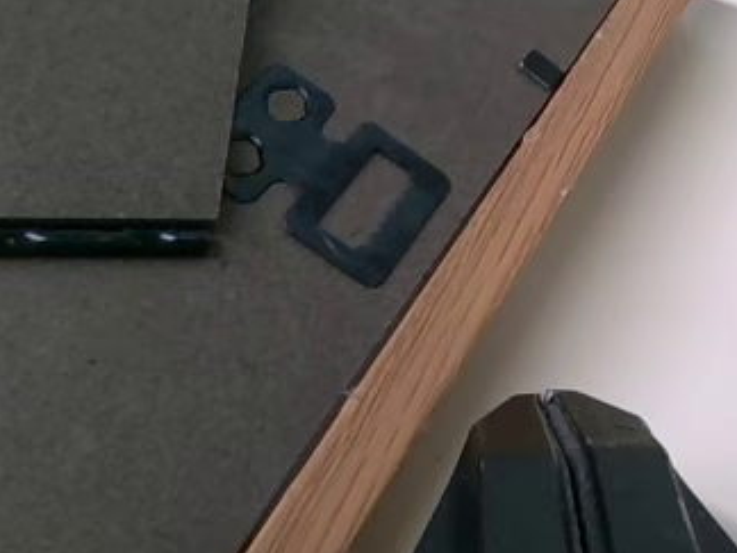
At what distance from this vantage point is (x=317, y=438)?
102 millimetres

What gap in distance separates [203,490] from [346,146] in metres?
0.05

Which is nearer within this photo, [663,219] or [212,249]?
[212,249]

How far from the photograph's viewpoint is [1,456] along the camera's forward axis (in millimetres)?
98

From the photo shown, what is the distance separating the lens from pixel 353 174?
11.9 centimetres

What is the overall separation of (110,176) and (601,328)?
0.08 m

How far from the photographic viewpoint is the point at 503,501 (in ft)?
0.23

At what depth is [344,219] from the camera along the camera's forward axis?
4.56 inches

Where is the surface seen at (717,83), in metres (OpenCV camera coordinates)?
(0.067, -0.037, 0.166)

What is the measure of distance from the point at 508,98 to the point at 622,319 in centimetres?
4.1

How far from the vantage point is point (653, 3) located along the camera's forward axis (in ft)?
0.46

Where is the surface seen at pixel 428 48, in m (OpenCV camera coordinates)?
(0.009, -0.032, 0.129)

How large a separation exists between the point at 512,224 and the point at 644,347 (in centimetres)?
3.5

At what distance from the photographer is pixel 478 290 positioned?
0.376 ft

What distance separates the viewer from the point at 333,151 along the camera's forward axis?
12.0 cm

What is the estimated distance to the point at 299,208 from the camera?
0.379 feet

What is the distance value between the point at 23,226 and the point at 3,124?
13 millimetres

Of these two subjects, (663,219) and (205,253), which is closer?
(205,253)

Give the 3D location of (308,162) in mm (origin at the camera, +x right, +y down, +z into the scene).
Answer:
(-7, -15, 118)
